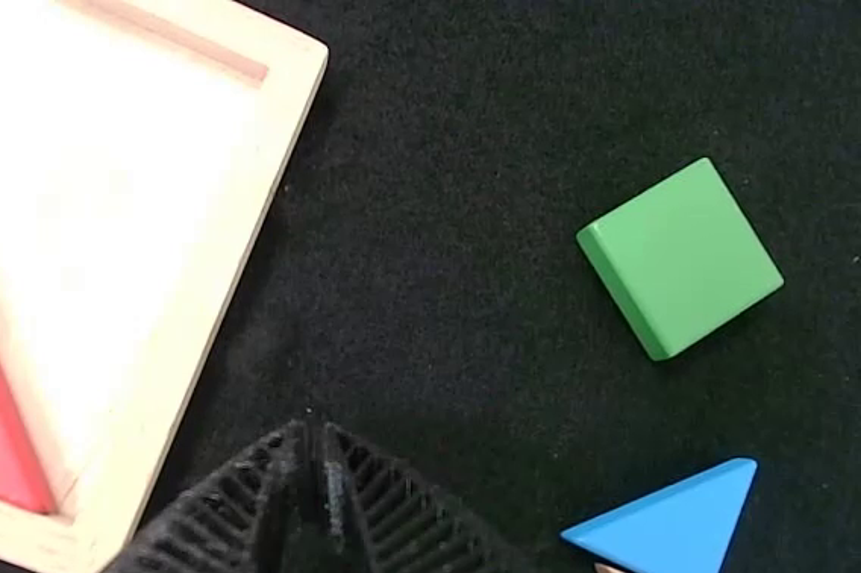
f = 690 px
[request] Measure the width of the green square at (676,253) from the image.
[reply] 3.6 centimetres.
